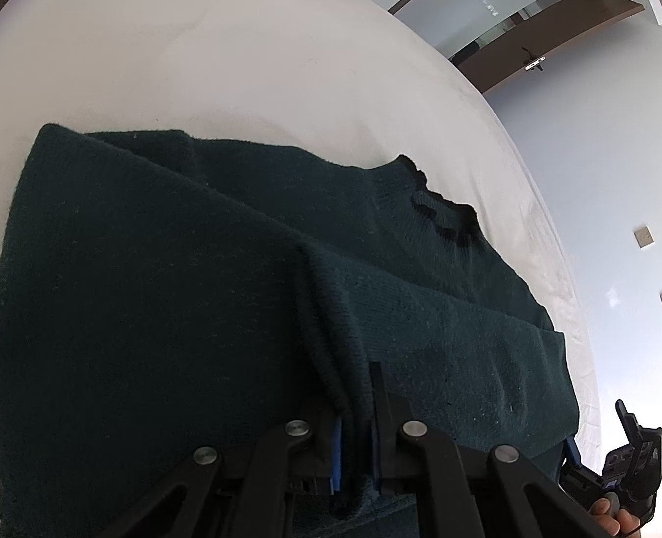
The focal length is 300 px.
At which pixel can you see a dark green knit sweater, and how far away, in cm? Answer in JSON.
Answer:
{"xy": [166, 324], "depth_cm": 8.4}

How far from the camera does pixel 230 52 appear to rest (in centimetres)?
18.6

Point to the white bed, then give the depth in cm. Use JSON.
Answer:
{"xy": [205, 65], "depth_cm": 16.4}

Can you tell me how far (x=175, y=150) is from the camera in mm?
104

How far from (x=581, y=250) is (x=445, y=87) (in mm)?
1102

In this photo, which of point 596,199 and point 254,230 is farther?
point 596,199

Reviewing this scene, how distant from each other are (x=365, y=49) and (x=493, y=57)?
2000 mm

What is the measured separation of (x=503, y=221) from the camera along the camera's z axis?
37.0 cm

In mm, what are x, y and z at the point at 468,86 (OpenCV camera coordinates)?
(482, -682, 873)

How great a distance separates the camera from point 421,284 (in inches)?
6.78

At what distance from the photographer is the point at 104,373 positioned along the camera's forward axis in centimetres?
6.6

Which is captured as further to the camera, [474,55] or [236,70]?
[474,55]

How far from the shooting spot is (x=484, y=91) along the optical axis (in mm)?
1547

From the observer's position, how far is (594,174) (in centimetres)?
105.1

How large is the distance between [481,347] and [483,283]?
75mm

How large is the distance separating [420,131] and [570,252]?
4.326ft

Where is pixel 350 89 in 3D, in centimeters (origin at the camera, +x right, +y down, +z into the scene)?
(1.6, -17.8, 26.2)

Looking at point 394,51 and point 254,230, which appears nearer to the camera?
point 254,230

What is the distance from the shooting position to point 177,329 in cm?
8.5
